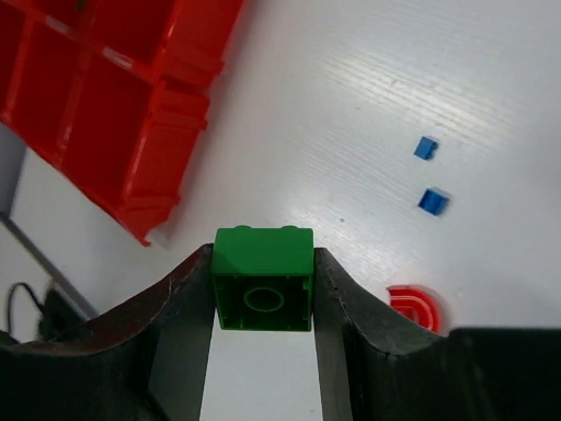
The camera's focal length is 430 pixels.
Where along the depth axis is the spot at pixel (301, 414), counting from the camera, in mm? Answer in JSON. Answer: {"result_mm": 404}
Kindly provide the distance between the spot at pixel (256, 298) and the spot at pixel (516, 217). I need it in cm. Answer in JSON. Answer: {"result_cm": 23.8}
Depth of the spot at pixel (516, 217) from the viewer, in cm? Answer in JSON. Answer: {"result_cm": 30.2}
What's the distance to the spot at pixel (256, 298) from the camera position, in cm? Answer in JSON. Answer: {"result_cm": 14.1}
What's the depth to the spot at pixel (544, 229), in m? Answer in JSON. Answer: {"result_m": 0.293}
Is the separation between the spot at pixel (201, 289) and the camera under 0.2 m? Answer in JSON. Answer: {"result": true}
